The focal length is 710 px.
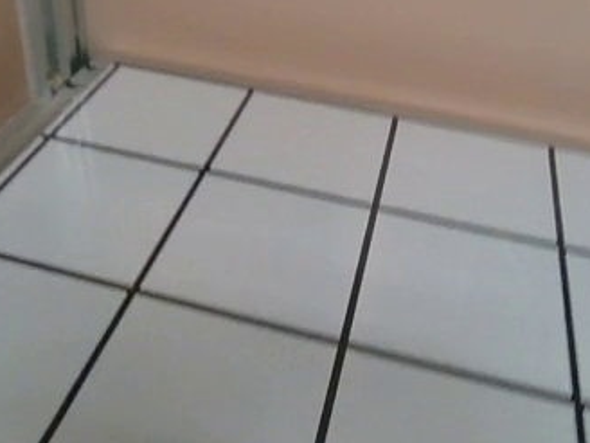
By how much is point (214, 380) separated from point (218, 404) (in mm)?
11

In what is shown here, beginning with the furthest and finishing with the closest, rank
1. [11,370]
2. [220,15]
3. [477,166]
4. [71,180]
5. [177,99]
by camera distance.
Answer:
[220,15] > [177,99] > [477,166] > [71,180] > [11,370]

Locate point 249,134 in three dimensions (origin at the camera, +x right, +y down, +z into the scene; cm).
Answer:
(-2.9, -5.5, 44.6)

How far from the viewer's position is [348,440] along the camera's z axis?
0.943ft

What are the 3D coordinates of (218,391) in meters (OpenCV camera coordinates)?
(-0.032, 0.069, 0.298)

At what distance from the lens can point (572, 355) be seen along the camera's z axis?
330mm

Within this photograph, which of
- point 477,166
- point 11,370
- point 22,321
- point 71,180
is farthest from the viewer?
point 477,166

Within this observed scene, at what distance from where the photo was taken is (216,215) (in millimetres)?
383

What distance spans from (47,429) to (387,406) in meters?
0.135

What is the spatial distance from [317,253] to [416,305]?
56 mm

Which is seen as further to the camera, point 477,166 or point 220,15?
point 220,15

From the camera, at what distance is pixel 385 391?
1.004 feet

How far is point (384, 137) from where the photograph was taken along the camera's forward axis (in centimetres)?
45.4

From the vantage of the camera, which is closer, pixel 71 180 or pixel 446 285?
pixel 446 285

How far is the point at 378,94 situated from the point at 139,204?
0.672 ft

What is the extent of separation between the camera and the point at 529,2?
446mm

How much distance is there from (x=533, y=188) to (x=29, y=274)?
0.284 m

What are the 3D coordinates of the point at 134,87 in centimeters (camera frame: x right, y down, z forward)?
(-11.1, -9.2, 47.8)

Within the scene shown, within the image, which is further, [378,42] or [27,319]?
[378,42]

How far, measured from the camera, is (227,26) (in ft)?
1.658

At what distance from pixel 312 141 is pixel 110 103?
136 mm

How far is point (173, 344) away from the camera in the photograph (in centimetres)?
31.5

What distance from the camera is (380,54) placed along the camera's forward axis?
1.611 ft
